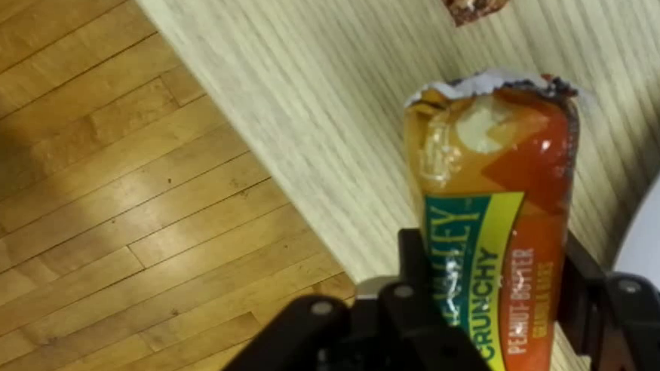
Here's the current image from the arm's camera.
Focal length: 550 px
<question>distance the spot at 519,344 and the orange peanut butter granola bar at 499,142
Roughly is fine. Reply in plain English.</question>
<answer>Somewhere around 2 inches.</answer>
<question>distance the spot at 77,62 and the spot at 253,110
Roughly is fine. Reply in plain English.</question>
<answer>Somewhere around 36 inches.</answer>
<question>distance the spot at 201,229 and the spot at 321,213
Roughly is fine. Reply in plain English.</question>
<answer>Somewhere around 36 inches.</answer>
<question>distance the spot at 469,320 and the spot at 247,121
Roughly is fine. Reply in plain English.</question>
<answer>Somewhere around 4 inches.</answer>
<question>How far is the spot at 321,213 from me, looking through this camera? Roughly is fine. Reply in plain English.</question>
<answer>Roughly 8 inches from the viewpoint.</answer>
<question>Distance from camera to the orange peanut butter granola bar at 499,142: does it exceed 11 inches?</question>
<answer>No.</answer>
